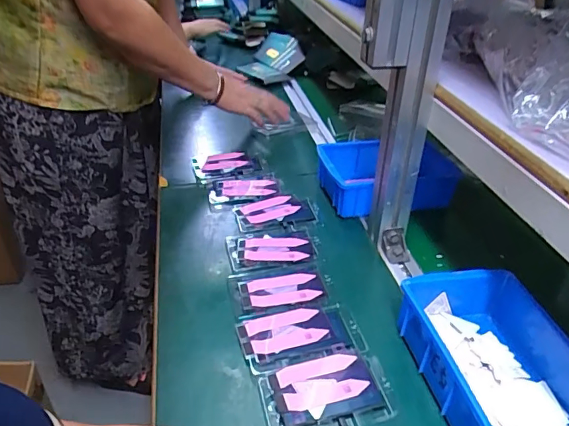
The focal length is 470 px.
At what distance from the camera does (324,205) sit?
2.421 feet

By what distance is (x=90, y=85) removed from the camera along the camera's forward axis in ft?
2.623

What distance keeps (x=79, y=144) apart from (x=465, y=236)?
26.68 inches

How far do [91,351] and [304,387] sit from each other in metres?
0.885

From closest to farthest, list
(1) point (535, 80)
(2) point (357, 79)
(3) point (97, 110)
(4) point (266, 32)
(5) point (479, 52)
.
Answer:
(1) point (535, 80) → (5) point (479, 52) → (3) point (97, 110) → (2) point (357, 79) → (4) point (266, 32)

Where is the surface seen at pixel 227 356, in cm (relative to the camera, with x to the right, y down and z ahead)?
(-6.1, 15.3, 49.7)

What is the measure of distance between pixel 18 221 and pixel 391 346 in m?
0.812

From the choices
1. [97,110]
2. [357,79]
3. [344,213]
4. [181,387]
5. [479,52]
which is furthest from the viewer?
[357,79]

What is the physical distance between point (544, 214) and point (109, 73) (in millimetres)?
729

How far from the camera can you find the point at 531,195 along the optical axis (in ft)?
1.329

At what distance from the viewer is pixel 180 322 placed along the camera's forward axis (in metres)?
0.543

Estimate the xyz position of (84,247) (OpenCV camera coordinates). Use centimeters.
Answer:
(-42.1, 7.2, 97.6)

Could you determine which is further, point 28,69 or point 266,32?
point 266,32

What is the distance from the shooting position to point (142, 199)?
1018mm

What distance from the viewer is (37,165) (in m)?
0.847

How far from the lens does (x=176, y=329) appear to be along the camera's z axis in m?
0.535

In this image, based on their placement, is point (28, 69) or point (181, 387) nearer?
point (181, 387)

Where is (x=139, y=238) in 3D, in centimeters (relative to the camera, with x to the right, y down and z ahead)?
(-33.3, 5.9, 106.6)

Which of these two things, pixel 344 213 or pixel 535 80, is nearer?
pixel 535 80

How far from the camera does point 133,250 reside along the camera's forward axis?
1.085 m

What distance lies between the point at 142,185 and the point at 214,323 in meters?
0.541

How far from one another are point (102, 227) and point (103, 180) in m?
0.114

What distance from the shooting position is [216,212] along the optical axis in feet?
2.349
